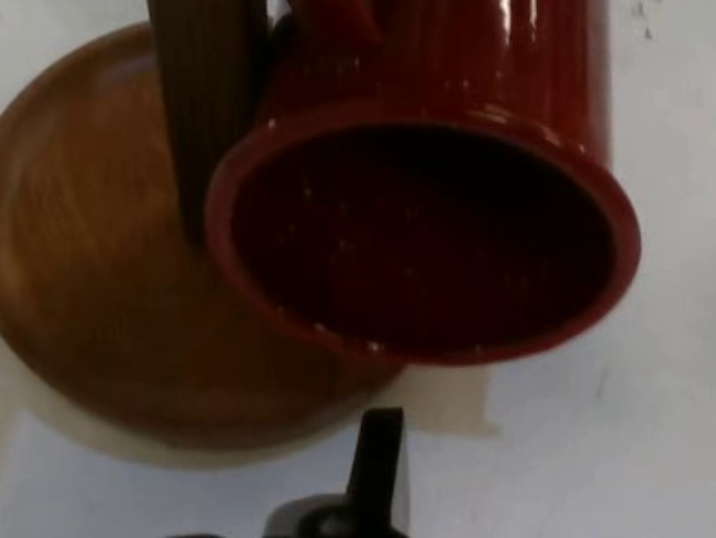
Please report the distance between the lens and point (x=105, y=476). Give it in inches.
About 12.5 in from the camera.
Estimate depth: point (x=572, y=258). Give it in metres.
It's 0.274 m away.
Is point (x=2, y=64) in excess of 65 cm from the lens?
Nope
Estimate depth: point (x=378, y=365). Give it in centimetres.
Its depth is about 32.3 cm.
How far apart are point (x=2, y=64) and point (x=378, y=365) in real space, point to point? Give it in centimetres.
roughly 17.0 cm
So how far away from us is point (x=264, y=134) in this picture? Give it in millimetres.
Roughly 233 mm.
